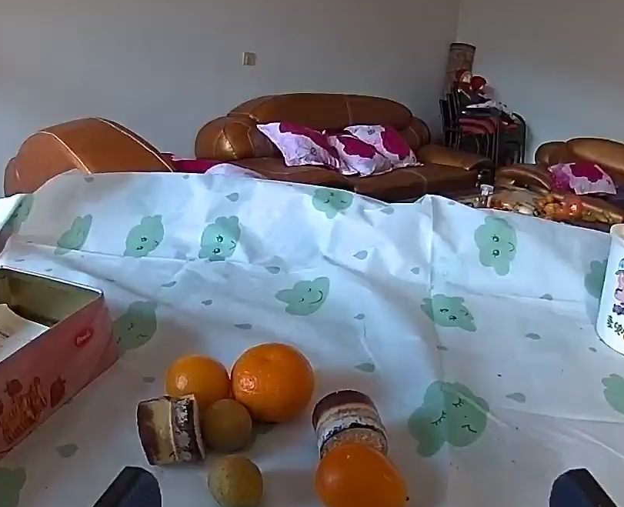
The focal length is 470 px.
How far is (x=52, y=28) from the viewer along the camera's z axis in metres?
2.027

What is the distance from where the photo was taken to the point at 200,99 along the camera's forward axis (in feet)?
9.177

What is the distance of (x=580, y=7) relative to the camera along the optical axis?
3448 mm

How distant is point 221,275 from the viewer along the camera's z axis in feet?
1.439

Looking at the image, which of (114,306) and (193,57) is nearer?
(114,306)

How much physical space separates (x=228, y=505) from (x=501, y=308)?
0.997 ft

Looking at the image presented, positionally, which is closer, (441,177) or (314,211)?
(314,211)

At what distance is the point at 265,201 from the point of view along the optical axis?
50.7cm

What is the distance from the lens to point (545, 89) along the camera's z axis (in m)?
3.888

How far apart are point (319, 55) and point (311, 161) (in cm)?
125.5

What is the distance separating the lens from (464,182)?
3.282m

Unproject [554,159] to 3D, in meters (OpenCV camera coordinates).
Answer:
(2.006, -0.866, 3.580)

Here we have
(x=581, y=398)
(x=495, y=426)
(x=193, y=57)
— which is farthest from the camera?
(x=193, y=57)

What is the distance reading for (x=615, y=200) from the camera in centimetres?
289.6

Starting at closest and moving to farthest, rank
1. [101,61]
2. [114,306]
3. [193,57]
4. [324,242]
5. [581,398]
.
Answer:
[581,398] → [114,306] → [324,242] → [101,61] → [193,57]

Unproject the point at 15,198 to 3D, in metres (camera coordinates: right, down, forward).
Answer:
(-0.419, -0.095, 0.573)

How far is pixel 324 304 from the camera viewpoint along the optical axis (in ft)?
1.276

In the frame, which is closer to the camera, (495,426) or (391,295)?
(495,426)

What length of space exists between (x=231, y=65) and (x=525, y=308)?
2.885m

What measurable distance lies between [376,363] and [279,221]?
22.8 centimetres

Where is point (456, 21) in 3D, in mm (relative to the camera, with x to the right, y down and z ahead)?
(1422, -2485, 4370)

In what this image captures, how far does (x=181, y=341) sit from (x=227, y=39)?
290.2 cm

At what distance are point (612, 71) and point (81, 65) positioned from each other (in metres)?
4.068
